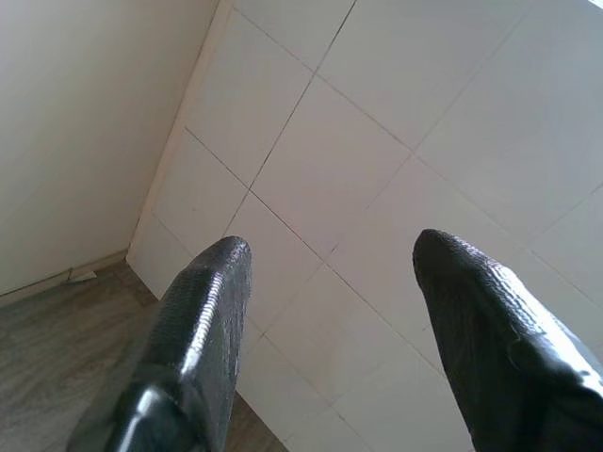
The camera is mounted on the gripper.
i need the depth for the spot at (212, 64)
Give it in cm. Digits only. 69.0
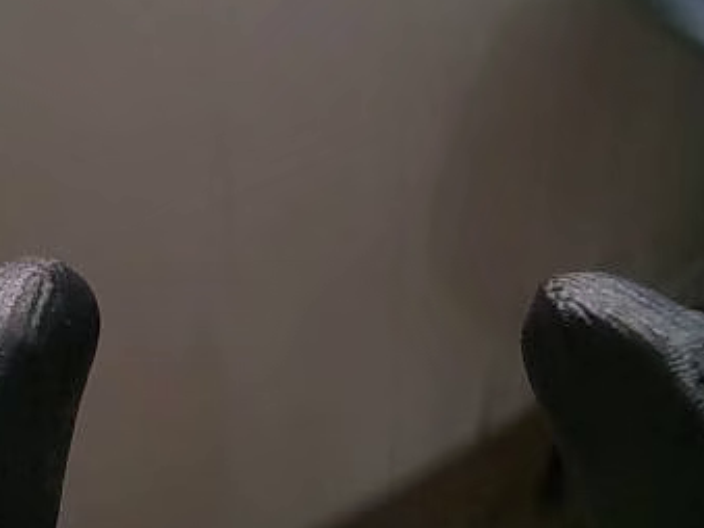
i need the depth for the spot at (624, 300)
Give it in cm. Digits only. 9.5
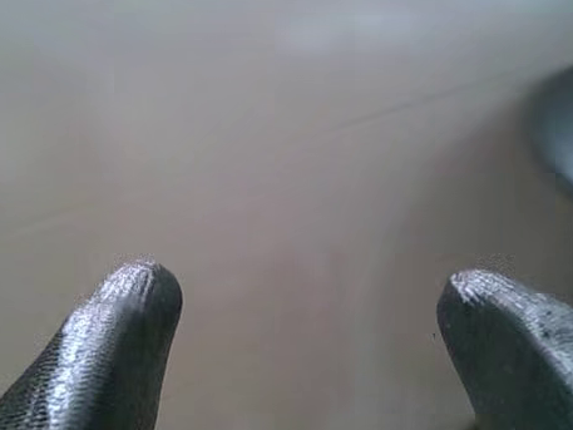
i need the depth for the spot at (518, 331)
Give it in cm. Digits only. 7.6
